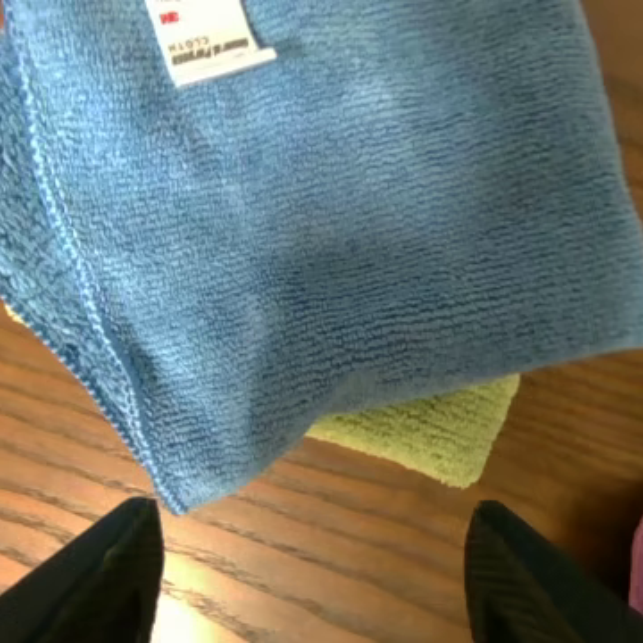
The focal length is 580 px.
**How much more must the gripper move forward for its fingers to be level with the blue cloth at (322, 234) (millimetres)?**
61

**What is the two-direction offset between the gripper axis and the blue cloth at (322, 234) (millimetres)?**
right 4; up 31

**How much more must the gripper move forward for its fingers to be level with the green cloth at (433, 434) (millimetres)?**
66

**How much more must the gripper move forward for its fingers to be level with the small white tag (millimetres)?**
68

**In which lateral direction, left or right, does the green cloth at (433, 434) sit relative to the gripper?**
right

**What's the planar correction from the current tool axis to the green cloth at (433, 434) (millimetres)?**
right 37; down 31

